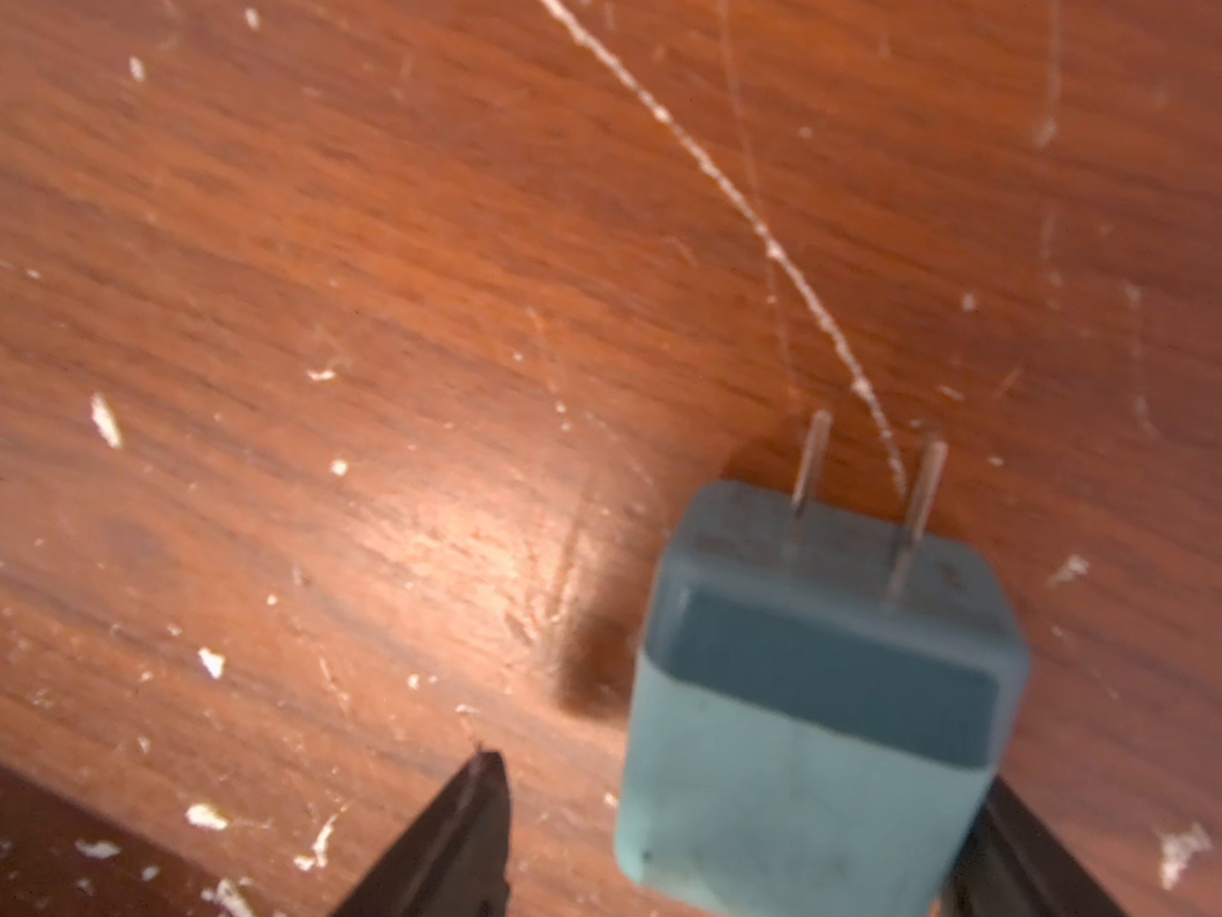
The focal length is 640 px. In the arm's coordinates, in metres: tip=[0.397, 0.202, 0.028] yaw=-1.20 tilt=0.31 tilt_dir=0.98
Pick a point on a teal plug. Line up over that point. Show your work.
Teal plug: pixel (835, 651)
Spot straight below the gripper: (692, 791)
Error right in the image ≈ 0.018 m
Error up in the image ≈ 0.033 m
Image right, in the arm's axes = (cos(yaw), sin(yaw)) = (cos(-1.20), sin(-1.20)) = (0.362, -0.932)
Image up, in the arm's axes = (-sin(yaw), cos(yaw)) = (0.932, 0.362)
Move = error right * image right + error up * image up = 0.018 * (0.362, -0.932) + 0.033 * (0.932, 0.362) = (0.037, -0.005) m
Goal = tip + move = (0.397, 0.202) + (0.037, -0.005) = (0.434, 0.197) m
Length of the move = sqrt(0.037^2 + (-0.005)^2) = 0.037 m
Lined up already (within 0.02 m)? 0.037 >= 0.02, so no
